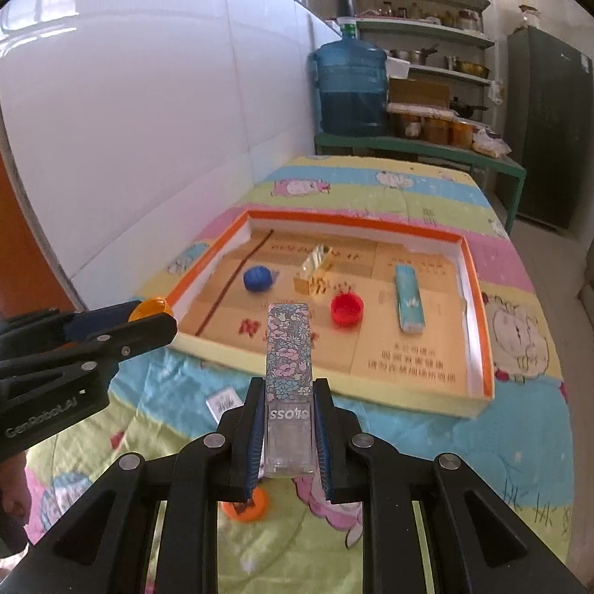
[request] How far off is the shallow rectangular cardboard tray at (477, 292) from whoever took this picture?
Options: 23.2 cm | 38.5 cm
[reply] 23.2 cm
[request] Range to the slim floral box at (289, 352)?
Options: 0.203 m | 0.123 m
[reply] 0.123 m
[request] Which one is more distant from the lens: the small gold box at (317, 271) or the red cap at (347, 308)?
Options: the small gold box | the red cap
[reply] the small gold box
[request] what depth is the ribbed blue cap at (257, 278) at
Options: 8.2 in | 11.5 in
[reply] 11.5 in
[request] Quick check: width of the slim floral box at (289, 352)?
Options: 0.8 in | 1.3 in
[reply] 0.8 in
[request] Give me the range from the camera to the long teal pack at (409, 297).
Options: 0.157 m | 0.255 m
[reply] 0.255 m
